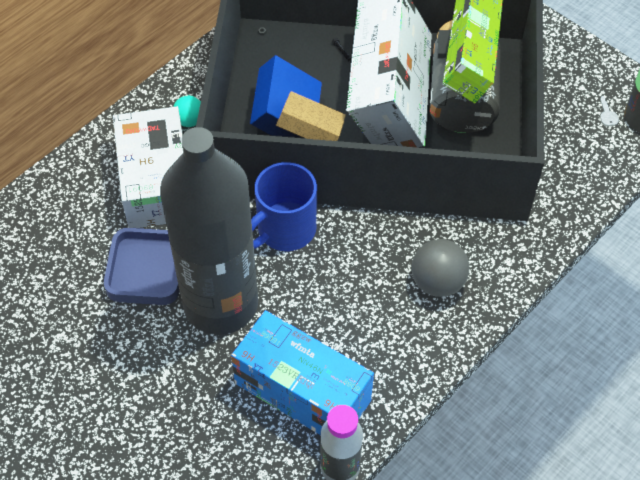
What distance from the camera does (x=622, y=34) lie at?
243.2 cm

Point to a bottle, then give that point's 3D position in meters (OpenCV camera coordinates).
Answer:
(210, 235), at (-0.108, -0.004, 1.133)

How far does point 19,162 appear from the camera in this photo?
1609 millimetres

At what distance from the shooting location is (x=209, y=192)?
3.607 ft

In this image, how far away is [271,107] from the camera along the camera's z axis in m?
1.396

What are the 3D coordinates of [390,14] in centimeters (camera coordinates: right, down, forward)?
(8.8, -28.1, 142.8)

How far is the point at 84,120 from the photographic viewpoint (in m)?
1.667

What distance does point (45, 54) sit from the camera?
1.512 meters

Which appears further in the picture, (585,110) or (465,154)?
(585,110)

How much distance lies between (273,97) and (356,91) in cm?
10.3

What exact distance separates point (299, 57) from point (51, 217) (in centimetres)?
39.3

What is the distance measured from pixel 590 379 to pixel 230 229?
1.063m

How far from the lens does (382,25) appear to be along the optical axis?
1.425 meters

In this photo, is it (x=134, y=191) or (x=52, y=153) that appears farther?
(x=52, y=153)

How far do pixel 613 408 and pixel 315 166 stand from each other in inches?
35.31

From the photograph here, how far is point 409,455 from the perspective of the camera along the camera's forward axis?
1.929 metres

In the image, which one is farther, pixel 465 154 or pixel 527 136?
pixel 527 136

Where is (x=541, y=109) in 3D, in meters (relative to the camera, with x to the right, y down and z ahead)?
(0.258, -0.152, 1.336)
